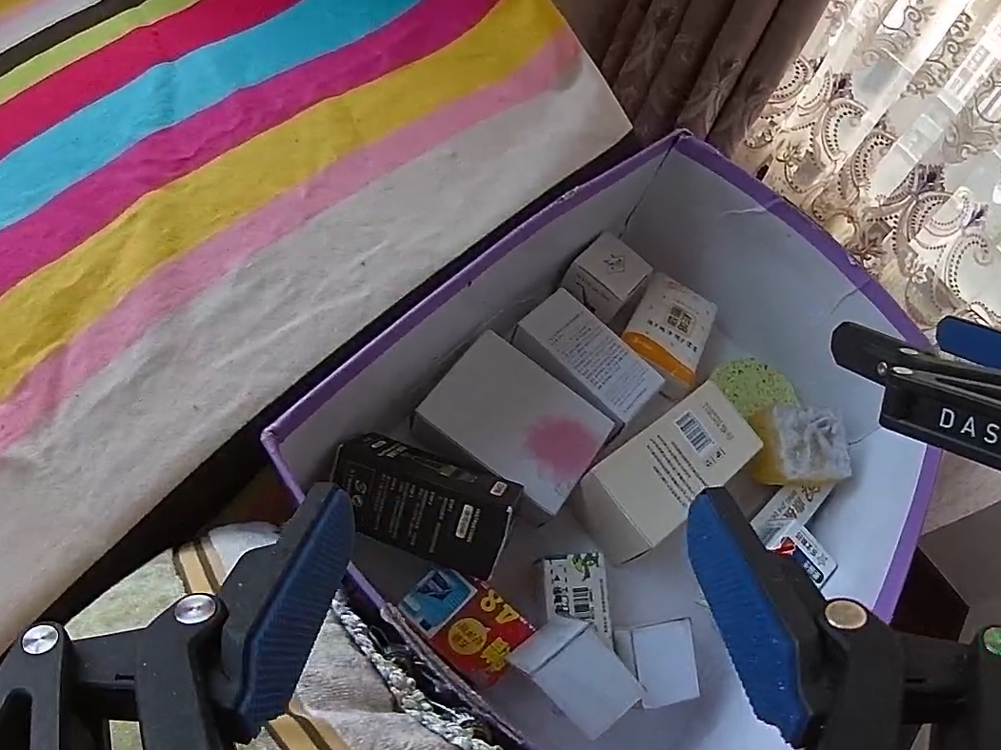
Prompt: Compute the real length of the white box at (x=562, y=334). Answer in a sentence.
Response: My estimate is 3.2 inches.

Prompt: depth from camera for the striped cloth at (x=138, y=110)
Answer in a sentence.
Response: The depth is 10.2 inches.

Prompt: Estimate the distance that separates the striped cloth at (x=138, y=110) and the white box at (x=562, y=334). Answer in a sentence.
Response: That's roughly 10.9 inches.

